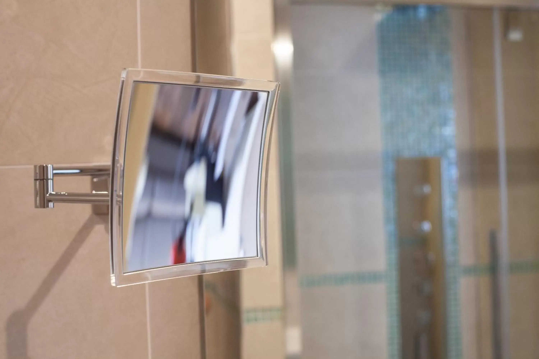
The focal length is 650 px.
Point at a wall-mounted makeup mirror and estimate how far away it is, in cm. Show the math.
Position in the image: (181, 174)
Endpoints: (125, 284), (233, 77)
Span in pixels = sqrt((233 - 125)**2 + (284 - 77)**2) = 233 px
Actual span ~ 21.7 cm
Distance from the camera = focal length * actual span / span in pixels = 650 * 21.7 / 233 = 60.5 cm
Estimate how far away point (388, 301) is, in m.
0.933
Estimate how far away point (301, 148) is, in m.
0.906
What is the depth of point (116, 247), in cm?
57.3
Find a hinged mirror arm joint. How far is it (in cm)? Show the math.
Position in the image: (53, 196)
Endpoints: (34, 186), (109, 178)
Span in pixels = sqrt((109 - 34)**2 + (186 - 178)**2) = 75 px
Actual span ~ 7.7 cm
Distance from the camera = focal length * actual span / span in pixels = 650 * 7.7 / 75 = 66.7 cm
